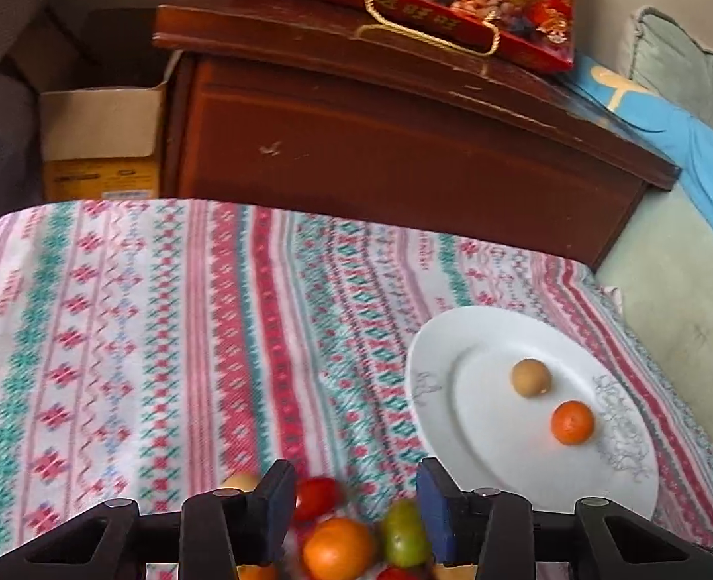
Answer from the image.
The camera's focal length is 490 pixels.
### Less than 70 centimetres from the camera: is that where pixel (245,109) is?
Yes

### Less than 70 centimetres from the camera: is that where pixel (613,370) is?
Yes

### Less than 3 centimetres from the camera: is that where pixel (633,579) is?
No

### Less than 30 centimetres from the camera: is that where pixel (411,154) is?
No

